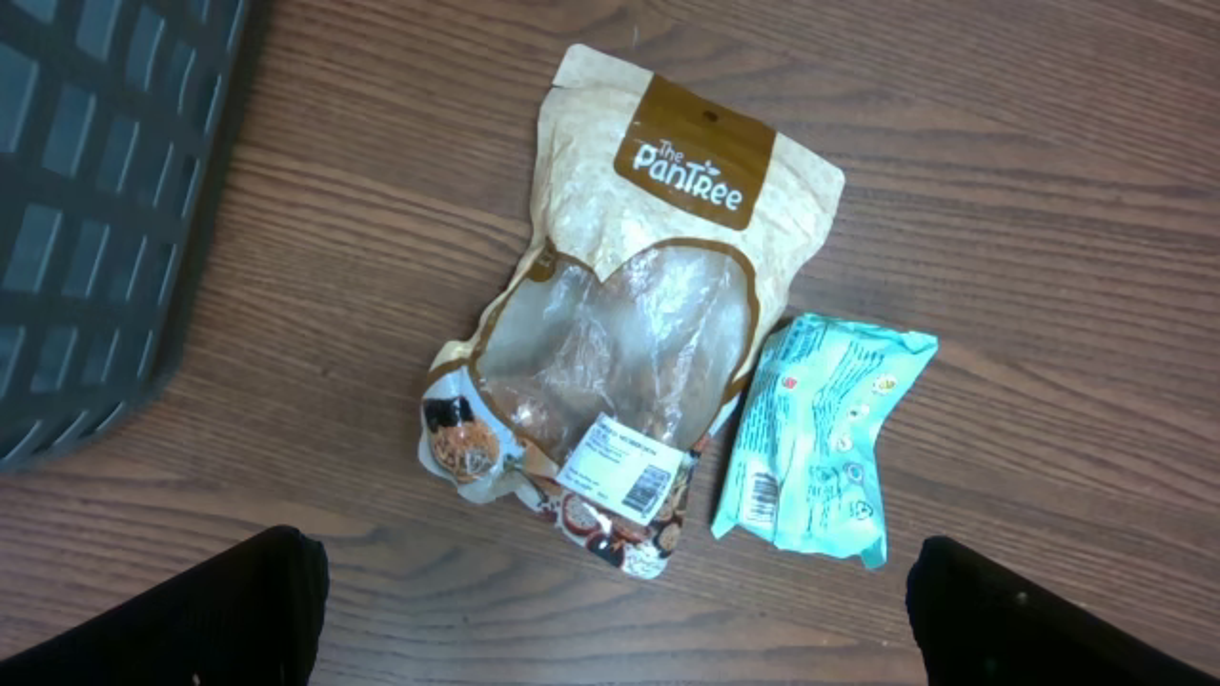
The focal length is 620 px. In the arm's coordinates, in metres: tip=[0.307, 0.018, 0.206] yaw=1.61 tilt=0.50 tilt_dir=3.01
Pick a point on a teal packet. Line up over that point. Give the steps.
Teal packet: at (841, 368)
Where the gripper would land: (571, 434)
Error right in the image ≈ 0.124 m
Error up in the image ≈ 0.030 m
Image right, in the arm's axes = (cos(yaw), sin(yaw)) = (cos(1.61), sin(1.61)) = (-0.039, 0.999)
Image up, in the arm's axes = (-sin(yaw), cos(yaw)) = (-0.999, -0.039)
Move = error right × image right + error up × image up = 0.124 × (-0.039, 0.999) + 0.030 × (-0.999, -0.039) = (-0.035, 0.123) m
New position = tip + move = (0.307, 0.018) + (-0.035, 0.123) = (0.272, 0.141) m
Distance to move = √((-0.035)² + 0.123²) = 0.128 m
Lined up already (within 0.02 m)? 0.128 ≥ 0.02, so no
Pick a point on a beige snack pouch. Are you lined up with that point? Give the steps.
Beige snack pouch: at (683, 202)
Where the gripper would land: (571, 434)
Error right in the image ≈ 0.050 m
Error up in the image ≈ 0.106 m
Image right, in the arm's axes = (cos(yaw), sin(yaw)) = (cos(1.61), sin(1.61)) = (-0.039, 0.999)
Image up, in the arm's axes = (-sin(yaw), cos(yaw)) = (-0.999, -0.039)
Move = error right × image right + error up × image up = 0.050 × (-0.039, 0.999) + 0.106 × (-0.999, -0.039) = (-0.108, 0.046) m
New position = tip + move = (0.307, 0.018) + (-0.108, 0.046) = (0.199, 0.064) m
Distance to move = √((-0.108)² + 0.046²) = 0.117 m
Lined up (within 0.02 m)? 0.117 ≥ 0.02, so no
